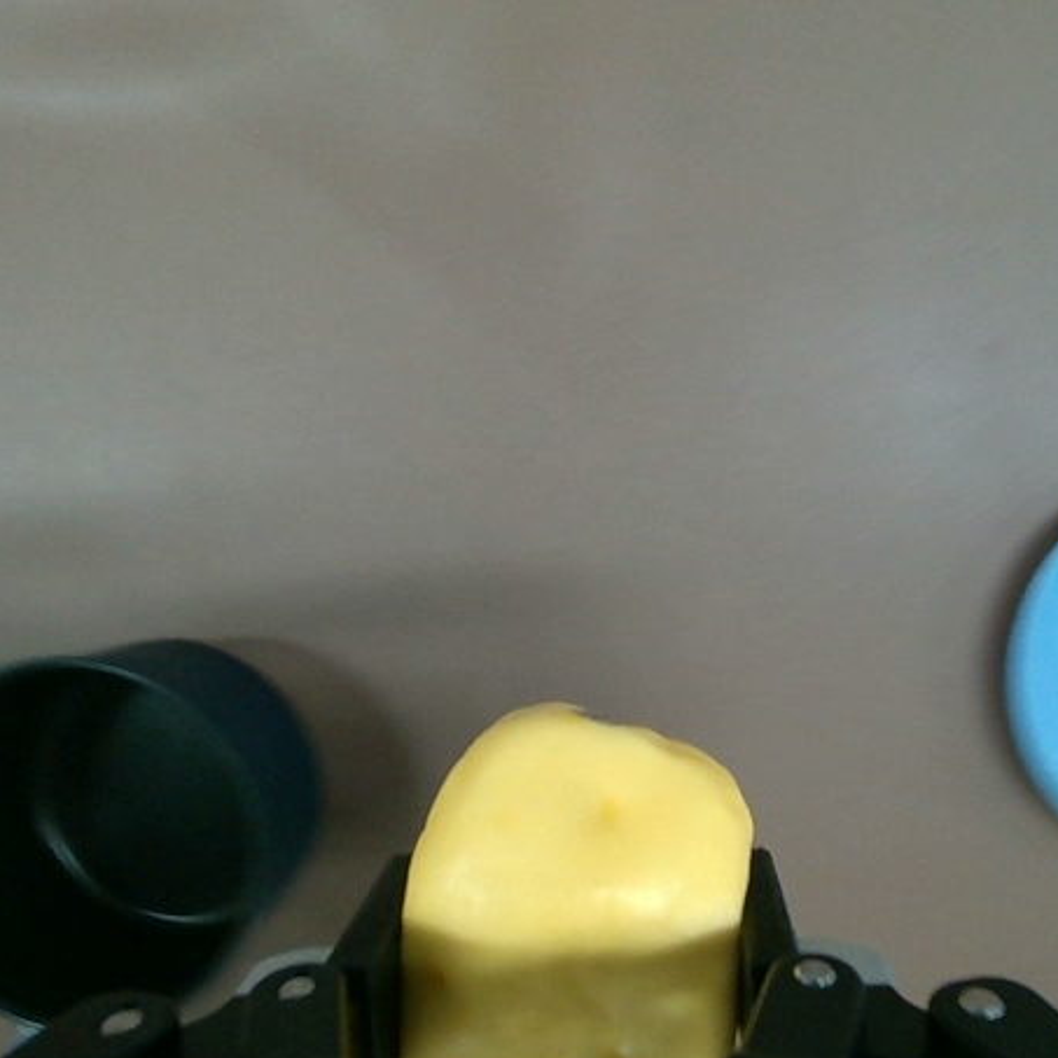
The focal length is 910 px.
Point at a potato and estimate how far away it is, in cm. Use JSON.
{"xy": [571, 900], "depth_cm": 12.9}
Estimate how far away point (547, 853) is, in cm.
13.2
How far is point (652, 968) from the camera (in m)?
0.129
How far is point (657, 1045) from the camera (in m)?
0.130
